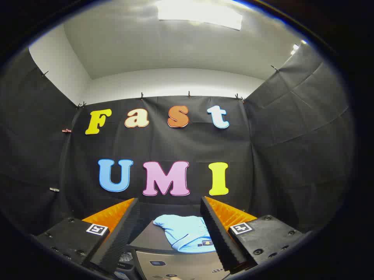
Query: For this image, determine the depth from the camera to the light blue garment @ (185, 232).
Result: approximately 0.32 m
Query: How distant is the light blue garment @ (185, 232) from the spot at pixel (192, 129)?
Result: approximately 0.91 m
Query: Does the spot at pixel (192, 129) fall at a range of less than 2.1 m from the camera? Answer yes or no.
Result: yes
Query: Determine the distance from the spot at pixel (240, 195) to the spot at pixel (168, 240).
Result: approximately 0.77 m
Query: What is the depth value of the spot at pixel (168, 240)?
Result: approximately 0.28 m
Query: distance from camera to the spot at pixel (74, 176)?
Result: approximately 0.78 m
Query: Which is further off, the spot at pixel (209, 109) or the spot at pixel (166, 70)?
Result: the spot at pixel (166, 70)
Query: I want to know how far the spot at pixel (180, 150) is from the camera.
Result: approximately 1.01 m
